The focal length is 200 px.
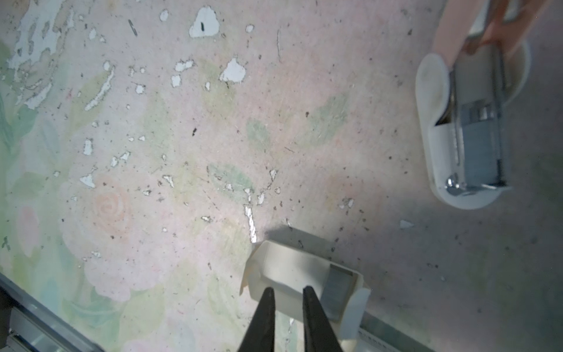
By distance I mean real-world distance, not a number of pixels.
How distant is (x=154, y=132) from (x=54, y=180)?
0.108 meters

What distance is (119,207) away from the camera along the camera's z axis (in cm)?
15.0

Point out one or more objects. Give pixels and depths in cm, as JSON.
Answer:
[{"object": "staples", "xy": [337, 286], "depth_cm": 11.2}]

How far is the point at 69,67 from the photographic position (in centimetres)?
15.2

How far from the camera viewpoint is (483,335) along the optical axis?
0.099 m

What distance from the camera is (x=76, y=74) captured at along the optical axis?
151mm

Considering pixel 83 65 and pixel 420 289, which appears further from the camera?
pixel 83 65

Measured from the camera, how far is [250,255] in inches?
4.54

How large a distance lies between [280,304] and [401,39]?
14.9 cm

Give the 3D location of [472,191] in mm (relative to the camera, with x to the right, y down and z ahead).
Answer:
(80, 3, 85)

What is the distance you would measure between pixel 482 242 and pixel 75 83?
0.925ft

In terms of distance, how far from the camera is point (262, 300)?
0.277ft

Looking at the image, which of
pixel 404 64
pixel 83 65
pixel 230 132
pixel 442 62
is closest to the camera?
pixel 442 62

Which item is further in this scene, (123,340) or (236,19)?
(123,340)

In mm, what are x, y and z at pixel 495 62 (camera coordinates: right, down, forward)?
(81, -45, 77)

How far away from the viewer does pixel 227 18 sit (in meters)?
0.120

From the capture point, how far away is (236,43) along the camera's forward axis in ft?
0.394
